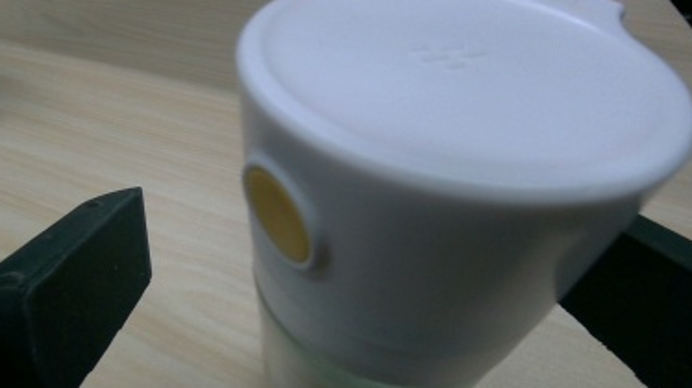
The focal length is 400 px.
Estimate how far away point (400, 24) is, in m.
0.069
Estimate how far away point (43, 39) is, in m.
0.355
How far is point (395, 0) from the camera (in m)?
0.076
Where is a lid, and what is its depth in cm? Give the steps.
Location: (470, 91)
Edges: (242, 82), (688, 95)
Size in pixels = √((688 - 242)² + (95 - 82)²) = 446 px
Real size ≈ 6.0 cm
Depth = focal length · real size / size in pixels = 400 · 6.0 / 446 = 5.4 cm
